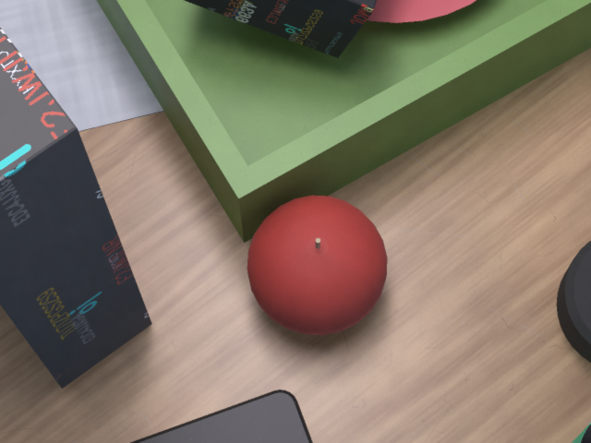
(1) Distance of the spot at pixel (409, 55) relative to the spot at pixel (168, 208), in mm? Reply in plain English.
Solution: That's roughly 162 mm.
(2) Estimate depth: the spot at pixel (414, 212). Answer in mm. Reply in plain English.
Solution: The spot at pixel (414, 212) sits about 838 mm away.
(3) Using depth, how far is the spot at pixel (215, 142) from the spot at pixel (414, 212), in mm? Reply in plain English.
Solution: 130 mm or so.
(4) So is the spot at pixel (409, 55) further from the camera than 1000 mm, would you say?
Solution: no
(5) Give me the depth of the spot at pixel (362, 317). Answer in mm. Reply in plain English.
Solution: Estimated at 785 mm.
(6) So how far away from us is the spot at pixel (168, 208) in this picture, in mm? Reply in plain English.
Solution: 840 mm from the camera.
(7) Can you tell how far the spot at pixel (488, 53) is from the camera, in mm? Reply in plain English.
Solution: About 786 mm from the camera.
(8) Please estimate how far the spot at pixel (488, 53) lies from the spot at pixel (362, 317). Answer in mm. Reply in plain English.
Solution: Straight line: 151 mm.
